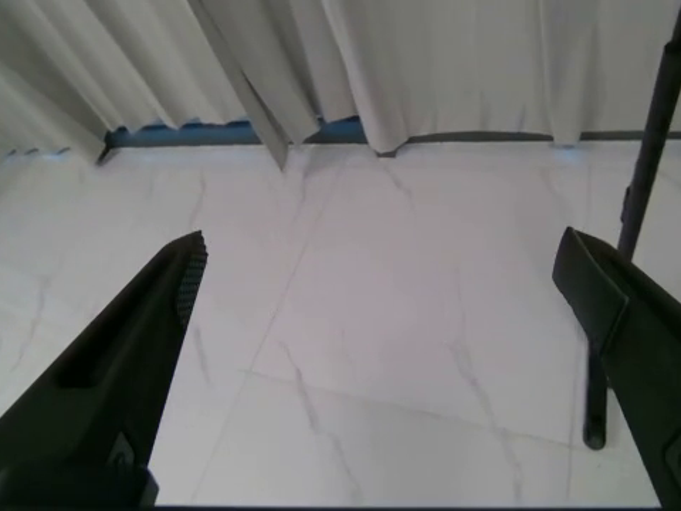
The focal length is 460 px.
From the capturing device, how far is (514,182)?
1.393m

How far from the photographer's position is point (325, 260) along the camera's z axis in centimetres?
142.8

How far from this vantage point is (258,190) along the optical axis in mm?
1707

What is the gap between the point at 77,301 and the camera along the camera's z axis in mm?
1653

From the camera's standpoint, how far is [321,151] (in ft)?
5.710

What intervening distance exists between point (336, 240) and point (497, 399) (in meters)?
0.671

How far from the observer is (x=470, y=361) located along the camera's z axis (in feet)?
3.656

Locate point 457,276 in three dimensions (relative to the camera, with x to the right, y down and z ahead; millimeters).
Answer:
(322, 57, 1264)

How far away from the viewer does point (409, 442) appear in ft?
3.423

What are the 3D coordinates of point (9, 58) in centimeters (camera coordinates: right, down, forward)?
(-126.5, -75.2, 176.0)

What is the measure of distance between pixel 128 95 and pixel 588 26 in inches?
67.74

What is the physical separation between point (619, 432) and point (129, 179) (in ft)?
6.460

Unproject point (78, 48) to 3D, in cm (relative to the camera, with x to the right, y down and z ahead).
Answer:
(-102.0, -80.6, 179.6)

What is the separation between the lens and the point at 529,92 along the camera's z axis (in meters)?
1.372

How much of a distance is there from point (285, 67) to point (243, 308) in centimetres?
79.1

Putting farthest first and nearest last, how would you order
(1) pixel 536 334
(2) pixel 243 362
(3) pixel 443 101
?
(3) pixel 443 101
(2) pixel 243 362
(1) pixel 536 334

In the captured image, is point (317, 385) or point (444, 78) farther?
point (444, 78)

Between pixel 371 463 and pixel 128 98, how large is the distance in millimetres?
1761

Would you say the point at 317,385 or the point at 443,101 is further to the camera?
the point at 443,101

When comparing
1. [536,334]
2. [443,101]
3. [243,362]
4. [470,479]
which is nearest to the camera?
[470,479]

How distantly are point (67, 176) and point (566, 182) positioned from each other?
2144 mm

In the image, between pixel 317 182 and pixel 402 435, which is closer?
pixel 402 435

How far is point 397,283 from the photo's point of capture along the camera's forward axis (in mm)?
1303
